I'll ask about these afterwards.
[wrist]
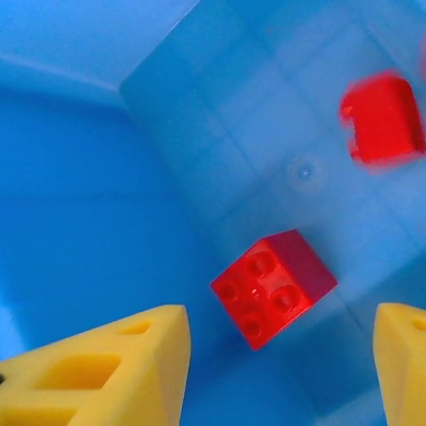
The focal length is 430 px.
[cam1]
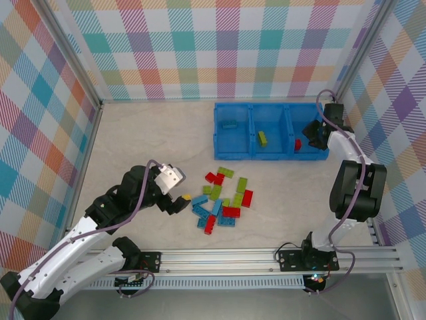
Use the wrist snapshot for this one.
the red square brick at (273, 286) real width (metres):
0.031
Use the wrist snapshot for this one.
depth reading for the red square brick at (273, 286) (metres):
0.163
